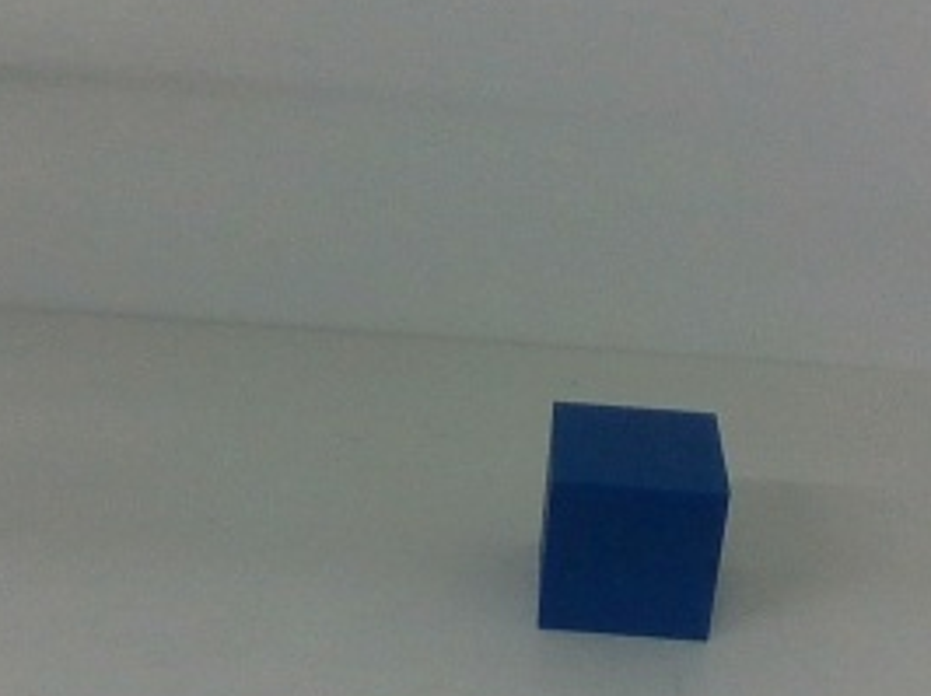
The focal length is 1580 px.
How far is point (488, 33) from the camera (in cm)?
60.0
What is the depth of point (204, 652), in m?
0.444
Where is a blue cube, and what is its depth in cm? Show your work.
Pixel: (635, 522)
Endpoints: (626, 633), (644, 410)
Apparent size = sqrt((644 - 626)^2 + (633 - 410)^2) = 224 px
Physical size ≈ 6.6 cm
Distance from the camera = focal length * physical size / apparent size = 1580 * 6.6 / 224 = 46.6 cm
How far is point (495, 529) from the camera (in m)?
0.519
